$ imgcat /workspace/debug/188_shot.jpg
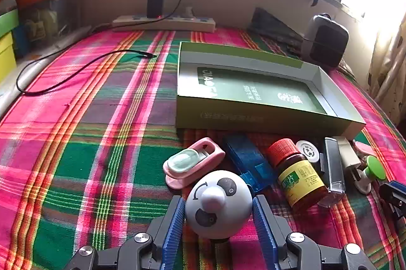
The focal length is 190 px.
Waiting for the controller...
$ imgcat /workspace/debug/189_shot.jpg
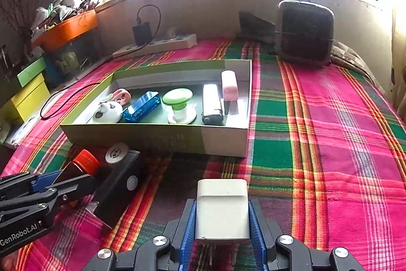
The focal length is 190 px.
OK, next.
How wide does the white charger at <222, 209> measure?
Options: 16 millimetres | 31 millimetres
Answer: 31 millimetres
